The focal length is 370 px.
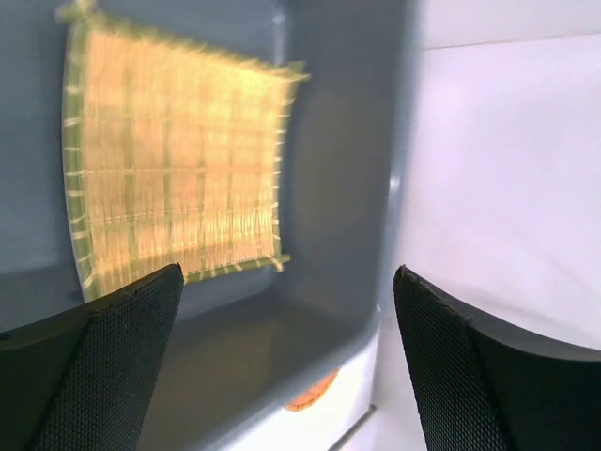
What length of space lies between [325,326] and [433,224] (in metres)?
0.390

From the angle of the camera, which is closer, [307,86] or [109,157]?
[109,157]

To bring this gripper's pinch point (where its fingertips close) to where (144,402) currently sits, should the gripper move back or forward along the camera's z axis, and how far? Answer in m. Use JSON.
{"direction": "back", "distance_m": 0.036}

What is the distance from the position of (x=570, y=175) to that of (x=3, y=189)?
0.663 meters

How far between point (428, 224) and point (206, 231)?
0.464m

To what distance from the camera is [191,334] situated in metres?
0.337

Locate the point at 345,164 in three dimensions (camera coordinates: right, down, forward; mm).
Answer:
(45, -64, 372)

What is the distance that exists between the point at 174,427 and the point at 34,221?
16.8 cm

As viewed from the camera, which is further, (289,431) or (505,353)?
(289,431)

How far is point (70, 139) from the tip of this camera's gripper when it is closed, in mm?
194

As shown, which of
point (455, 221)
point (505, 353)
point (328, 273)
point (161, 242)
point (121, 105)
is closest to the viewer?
point (505, 353)

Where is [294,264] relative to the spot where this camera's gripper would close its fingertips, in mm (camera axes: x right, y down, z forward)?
(-1, 25, 280)

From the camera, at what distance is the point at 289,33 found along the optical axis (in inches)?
14.75

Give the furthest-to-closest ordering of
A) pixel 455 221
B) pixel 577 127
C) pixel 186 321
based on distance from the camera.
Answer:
pixel 455 221
pixel 577 127
pixel 186 321

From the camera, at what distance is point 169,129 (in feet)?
0.993

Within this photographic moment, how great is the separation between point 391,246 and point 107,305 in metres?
0.304

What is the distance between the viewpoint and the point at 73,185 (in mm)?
255

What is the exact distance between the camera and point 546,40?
533 mm

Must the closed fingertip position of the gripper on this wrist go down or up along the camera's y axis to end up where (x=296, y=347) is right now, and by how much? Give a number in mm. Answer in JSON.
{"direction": "down", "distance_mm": 90}

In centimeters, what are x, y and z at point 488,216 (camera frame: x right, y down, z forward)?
(31.6, -2.1, 61.5)

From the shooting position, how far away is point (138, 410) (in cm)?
10.9

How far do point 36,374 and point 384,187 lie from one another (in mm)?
320

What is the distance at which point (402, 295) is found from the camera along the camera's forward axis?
5.20 inches

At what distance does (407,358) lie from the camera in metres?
0.128

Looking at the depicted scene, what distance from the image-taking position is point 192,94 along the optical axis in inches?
12.18

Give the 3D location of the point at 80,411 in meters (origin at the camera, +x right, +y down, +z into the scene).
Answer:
(-0.049, 0.040, 0.081)

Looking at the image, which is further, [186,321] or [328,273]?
[328,273]
